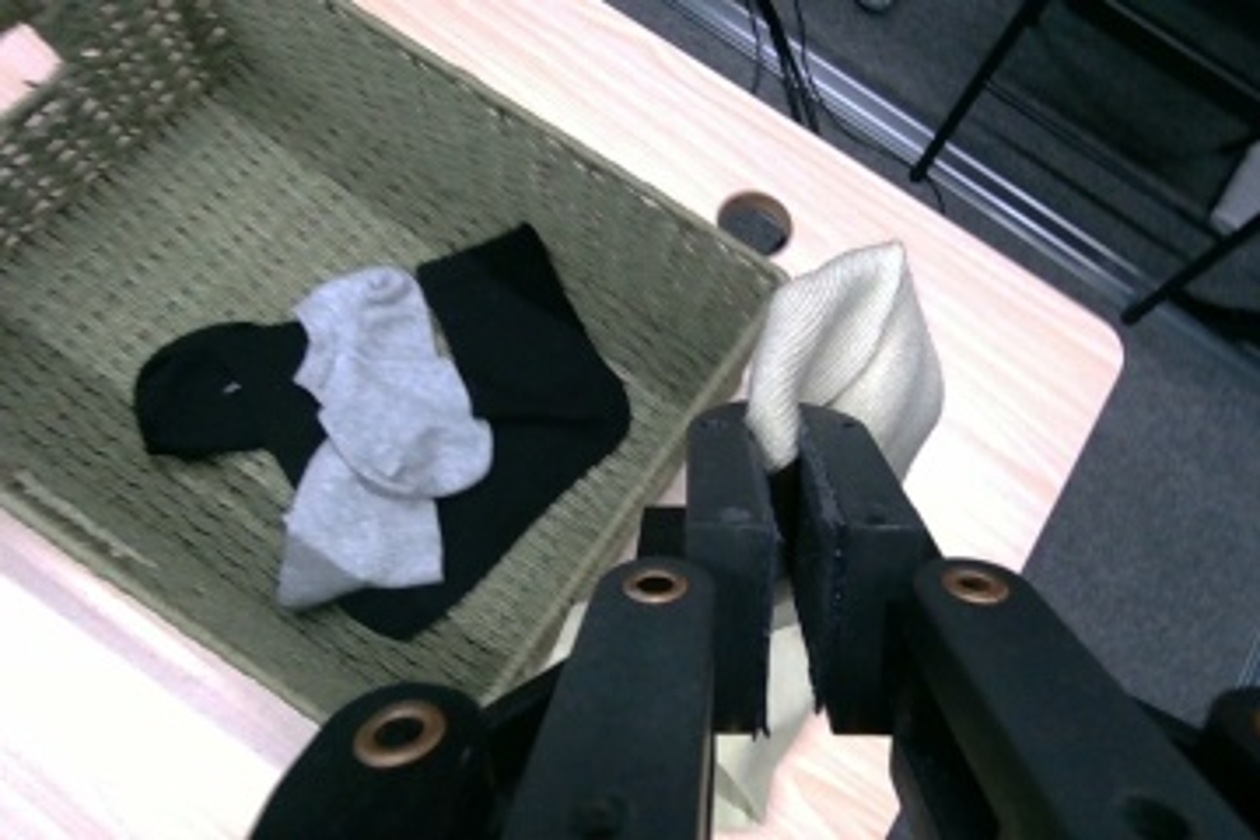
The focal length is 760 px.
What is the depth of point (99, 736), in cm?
36.6
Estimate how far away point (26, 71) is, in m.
0.461
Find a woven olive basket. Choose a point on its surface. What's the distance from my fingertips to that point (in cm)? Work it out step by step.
Where the fingertips would meet: at (762, 463), depth: about 11.2 cm
Woven olive basket: at (246, 148), depth: about 45.9 cm
Forward = object depth - fingertip depth = 45.9 - 11.2 = 34.7 cm
Right of the fingertips: about -28.5 cm
Down from the fingertips: about -17.1 cm
Distance = sqrt(forward^2 + right^2 + down^2) = sqrt(34.7^2 + (-28.5)^2 + (-17.1)^2) = 48.0 cm
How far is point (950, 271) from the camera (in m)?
0.497
